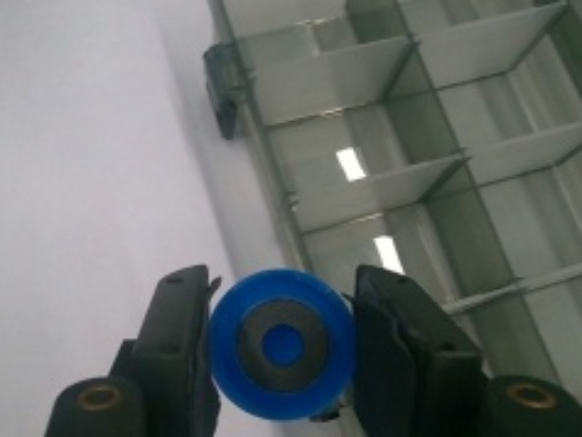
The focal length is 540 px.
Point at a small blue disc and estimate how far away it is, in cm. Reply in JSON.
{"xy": [276, 286], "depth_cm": 8.9}
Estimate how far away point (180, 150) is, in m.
0.23
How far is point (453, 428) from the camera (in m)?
0.07
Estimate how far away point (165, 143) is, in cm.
22.5
